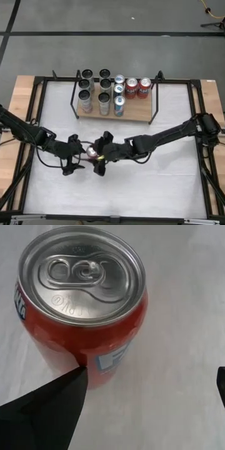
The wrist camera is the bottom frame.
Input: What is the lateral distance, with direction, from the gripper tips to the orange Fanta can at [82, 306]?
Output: left: 2.9 centimeters
